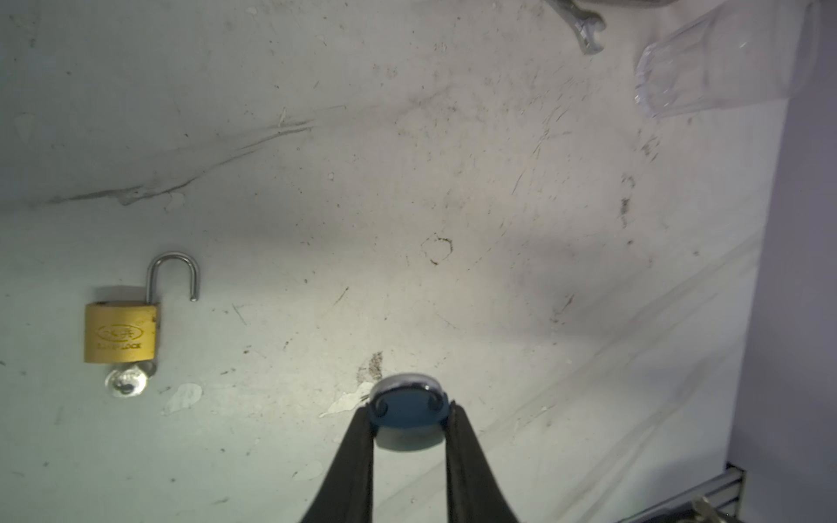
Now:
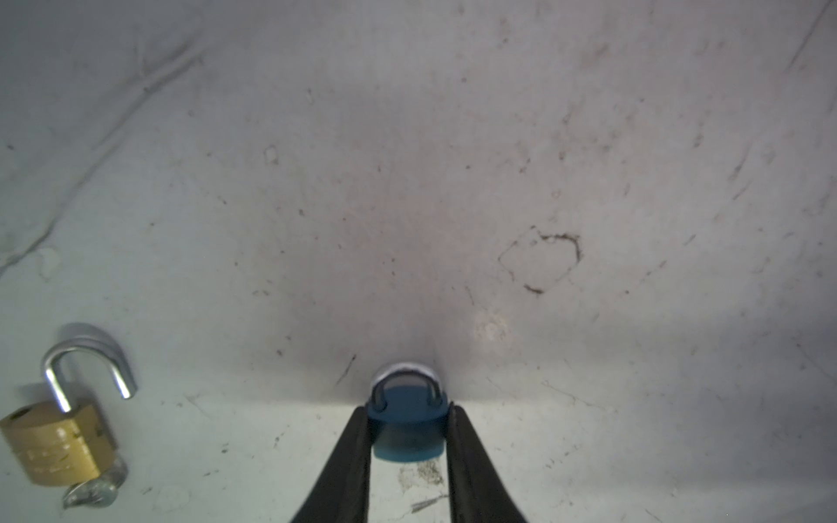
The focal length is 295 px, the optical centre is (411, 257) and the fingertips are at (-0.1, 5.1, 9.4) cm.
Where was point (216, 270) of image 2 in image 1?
[283, 226]
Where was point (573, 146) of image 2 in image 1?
[450, 203]
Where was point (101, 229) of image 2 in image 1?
[222, 190]
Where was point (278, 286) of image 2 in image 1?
[316, 241]
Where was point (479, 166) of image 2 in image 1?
[416, 203]
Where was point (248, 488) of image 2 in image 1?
[252, 385]
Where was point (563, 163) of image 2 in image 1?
[446, 209]
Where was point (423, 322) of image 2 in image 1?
[385, 272]
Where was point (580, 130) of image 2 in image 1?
[452, 198]
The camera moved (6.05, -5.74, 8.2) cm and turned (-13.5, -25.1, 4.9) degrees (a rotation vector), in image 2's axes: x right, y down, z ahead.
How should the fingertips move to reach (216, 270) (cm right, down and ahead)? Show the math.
In image 1: (283, 226)
Lens distortion: small
Without the rotation = (283, 226) rotated by (13.5, 25.1, -4.9) degrees = (412, 163)
Parallax in x = 412 - 216 = 196 px
Pixels from centre = 412 - 411 = 1 px
Depth = (focal length × move right - pixels from centre × move ahead) / parallax = (295 × 6.05 - 1 × 8.2) / 196 = (1784.75 - 8.2) / 196 = 1776.55 / 196 = 9.1 cm
Right of the camera = (x - centre x) × depth / focal length = (216 - 411) × 9.1 / 295 = -6.0 cm
Down from the camera = (y - centre y) × depth / focal length = (270 - 257) × 9.1 / 295 = 0.4 cm
Offset = (right, down, depth) - fingertips = (-6.0, 0.4, 9.1) - (-0.1, 5.1, 9.4) = (-5.9, -4.7, -0.3) cm
Between the fingers? no
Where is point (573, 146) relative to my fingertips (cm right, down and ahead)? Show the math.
In image 1: (450, 203)
Lens distortion: small
Without the rotation = (450, 203) rotated by (13.5, 25.1, -4.9) degrees = (601, 97)
Parallax in y = 97 - 146 = -49 px
Pixels from centre = 97 - 257 = -160 px
Depth = (focal length × move down - pixels from centre × move ahead) / parallax = (295 × (-5.74) - (-160) × 8.2) / (-49) = (-1693.3 - (-1312)) / (-49) = -381.3 / (-49) = 7.8 cm
Right of the camera ≈ 4.3 cm
Down from the camera ≈ -2.7 cm
Offset = (right, down, depth) - fingertips = (4.3, -2.7, 7.8) - (-0.1, 5.1, 9.4) = (4.4, -7.8, -1.6) cm
Between the fingers? no
